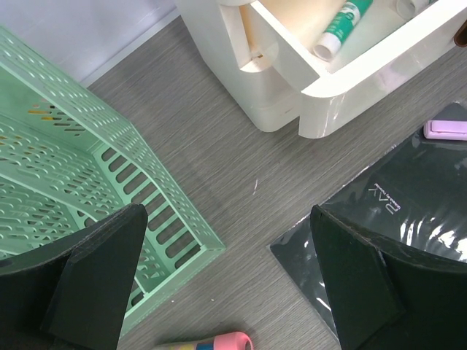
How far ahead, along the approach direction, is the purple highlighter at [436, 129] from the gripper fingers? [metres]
In the gripper's forward direction, the gap from the tips to the purple highlighter at [436, 129] measures 0.181 m.
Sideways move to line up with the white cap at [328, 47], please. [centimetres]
I need to move sideways to line up with the white cap at [328, 47], and the move is 8.4 cm right.
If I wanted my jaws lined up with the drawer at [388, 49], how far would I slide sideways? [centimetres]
Centering the tool tip on the drawer at [388, 49] calls for a sideways translation of 9.7 cm right.
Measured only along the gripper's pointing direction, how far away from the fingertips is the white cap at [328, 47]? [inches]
For the fingertips to be even with the white cap at [328, 47], the arm must advance 6.1 in.
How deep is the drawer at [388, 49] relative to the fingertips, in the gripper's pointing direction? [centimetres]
The approach depth from the fingertips to the drawer at [388, 49] is about 8.5 cm.
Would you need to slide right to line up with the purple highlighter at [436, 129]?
yep
